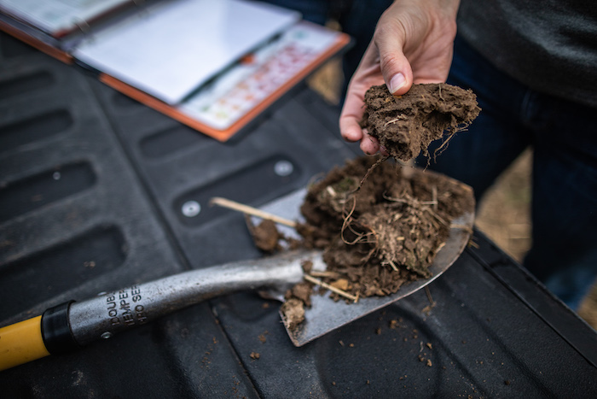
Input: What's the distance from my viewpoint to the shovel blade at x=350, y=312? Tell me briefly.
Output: The depth is 38 cm.
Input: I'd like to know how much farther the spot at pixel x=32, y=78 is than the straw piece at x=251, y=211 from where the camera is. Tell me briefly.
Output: Just about 14 cm.
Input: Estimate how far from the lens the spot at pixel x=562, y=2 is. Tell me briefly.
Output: The camera is 40 cm from the spot at pixel x=562, y=2.
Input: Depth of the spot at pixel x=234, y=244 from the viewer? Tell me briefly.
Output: The depth is 44 cm.
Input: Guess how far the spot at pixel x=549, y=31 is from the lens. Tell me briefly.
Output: It's about 42 cm away.
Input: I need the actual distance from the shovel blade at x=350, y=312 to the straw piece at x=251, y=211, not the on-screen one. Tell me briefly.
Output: Around 15 cm, point to point.
